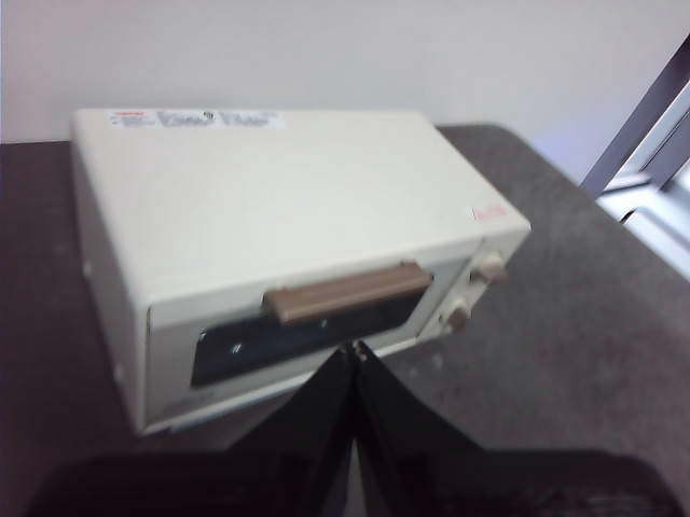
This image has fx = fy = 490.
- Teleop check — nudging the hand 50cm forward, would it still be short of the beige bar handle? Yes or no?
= no
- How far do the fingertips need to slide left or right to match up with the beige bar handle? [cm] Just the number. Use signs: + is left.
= +0.4
